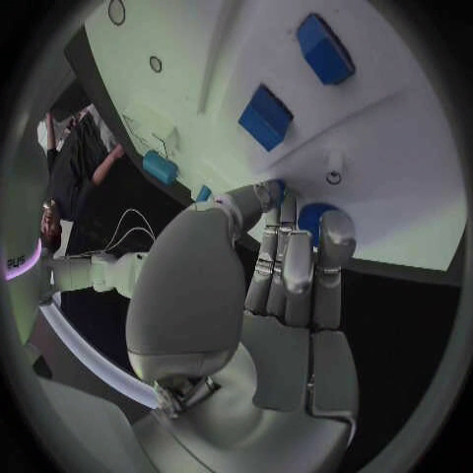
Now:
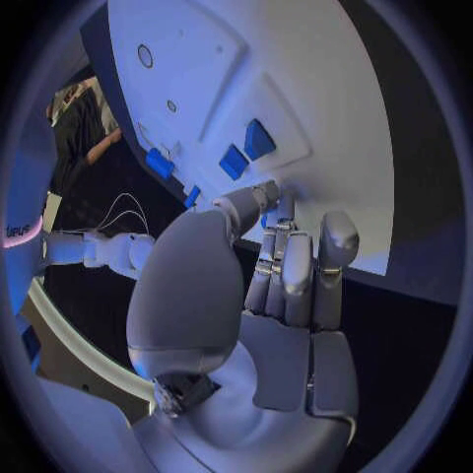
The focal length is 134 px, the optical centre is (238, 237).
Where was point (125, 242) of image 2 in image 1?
[132, 262]
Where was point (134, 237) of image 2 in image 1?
[141, 257]
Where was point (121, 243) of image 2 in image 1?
[128, 264]
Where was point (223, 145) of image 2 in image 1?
[240, 102]
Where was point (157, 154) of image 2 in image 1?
[154, 155]
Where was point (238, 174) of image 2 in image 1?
[278, 137]
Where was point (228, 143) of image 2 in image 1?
[249, 95]
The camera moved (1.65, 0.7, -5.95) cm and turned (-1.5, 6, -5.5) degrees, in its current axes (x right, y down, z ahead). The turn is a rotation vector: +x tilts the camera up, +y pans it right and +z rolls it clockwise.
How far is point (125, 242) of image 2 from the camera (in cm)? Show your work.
Match in image 1: (132, 262)
Lens distortion: too large to triangulate
Estimated depth ≈ 33.4 cm
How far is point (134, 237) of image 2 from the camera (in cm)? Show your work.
Match in image 1: (141, 257)
Lens distortion: too large to triangulate
Estimated depth ≈ 35.3 cm
